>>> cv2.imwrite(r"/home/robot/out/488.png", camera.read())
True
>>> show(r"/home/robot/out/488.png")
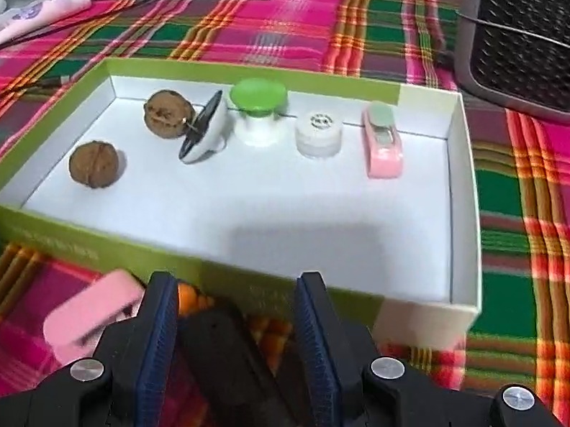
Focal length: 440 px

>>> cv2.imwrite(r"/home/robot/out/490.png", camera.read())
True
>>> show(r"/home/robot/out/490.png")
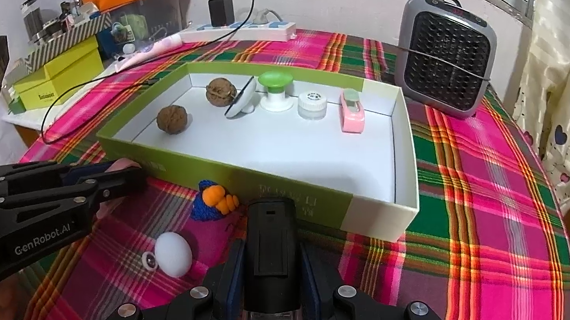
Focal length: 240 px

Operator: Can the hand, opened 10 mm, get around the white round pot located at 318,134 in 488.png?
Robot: No.
